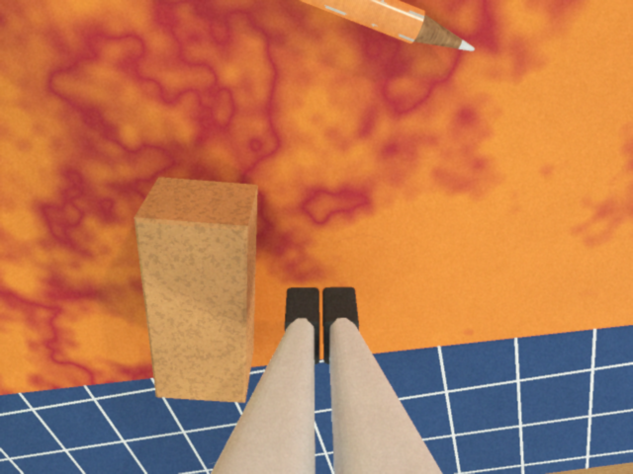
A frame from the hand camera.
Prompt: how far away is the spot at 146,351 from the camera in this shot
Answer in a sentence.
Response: From the viewpoint of this photo, the spot at 146,351 is 17.7 cm away.

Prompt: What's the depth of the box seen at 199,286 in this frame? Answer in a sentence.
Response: The box seen at 199,286 is at a depth of 13.2 cm.

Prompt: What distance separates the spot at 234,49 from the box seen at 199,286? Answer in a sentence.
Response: The distance of the spot at 234,49 from the box seen at 199,286 is about 5.9 cm.

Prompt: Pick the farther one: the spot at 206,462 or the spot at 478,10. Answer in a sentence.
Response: Given the spot at 206,462 and the spot at 478,10, the farther one from the lens is the spot at 206,462.

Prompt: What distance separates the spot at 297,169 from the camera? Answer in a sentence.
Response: Relative to the camera, the spot at 297,169 sits at a depth of 14.0 cm.

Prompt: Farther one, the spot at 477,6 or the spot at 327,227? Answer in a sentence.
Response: Given the spot at 477,6 and the spot at 327,227, the farther one from the lens is the spot at 327,227.

